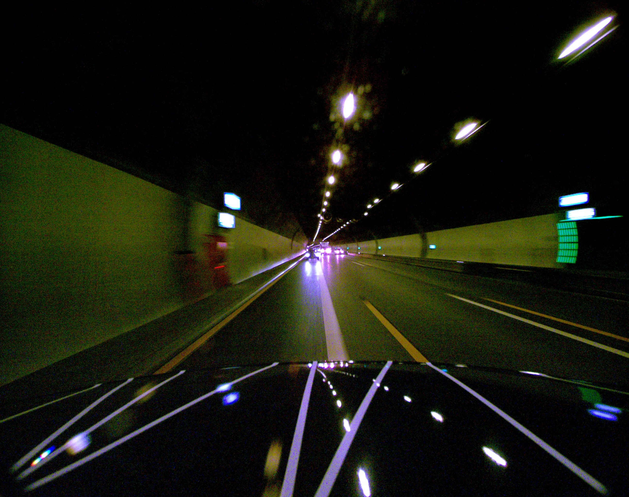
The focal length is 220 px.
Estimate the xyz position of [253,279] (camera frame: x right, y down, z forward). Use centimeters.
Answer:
(-336, 153, 1185)

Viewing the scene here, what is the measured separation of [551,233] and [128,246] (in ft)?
60.3

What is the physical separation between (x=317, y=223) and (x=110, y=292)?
4702 cm

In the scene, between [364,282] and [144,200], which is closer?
[144,200]

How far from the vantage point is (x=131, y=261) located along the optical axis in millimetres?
4549

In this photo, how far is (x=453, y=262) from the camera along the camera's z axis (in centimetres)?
2050

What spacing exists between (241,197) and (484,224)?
56.2 feet

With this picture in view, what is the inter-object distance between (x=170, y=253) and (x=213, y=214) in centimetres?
253

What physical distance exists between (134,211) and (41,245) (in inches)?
66.5

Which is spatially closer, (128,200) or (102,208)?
(102,208)

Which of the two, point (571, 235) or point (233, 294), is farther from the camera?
point (571, 235)

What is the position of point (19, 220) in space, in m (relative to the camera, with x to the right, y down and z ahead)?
(-3.81, -0.39, 2.84)

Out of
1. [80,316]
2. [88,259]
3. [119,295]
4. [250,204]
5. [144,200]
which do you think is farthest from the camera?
[250,204]

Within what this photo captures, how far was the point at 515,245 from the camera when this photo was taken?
14.4 m

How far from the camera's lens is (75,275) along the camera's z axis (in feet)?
11.5

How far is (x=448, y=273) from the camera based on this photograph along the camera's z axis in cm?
1245

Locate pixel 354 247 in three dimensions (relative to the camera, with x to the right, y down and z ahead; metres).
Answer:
(12.57, -1.14, 72.08)

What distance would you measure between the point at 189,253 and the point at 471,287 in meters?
11.1

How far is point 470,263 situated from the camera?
60.2 ft

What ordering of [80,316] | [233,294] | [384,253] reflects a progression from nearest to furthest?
[80,316] < [233,294] < [384,253]

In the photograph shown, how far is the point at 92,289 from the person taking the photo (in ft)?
12.2

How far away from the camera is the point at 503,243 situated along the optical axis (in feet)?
50.1

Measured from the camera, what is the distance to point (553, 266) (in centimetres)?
1197
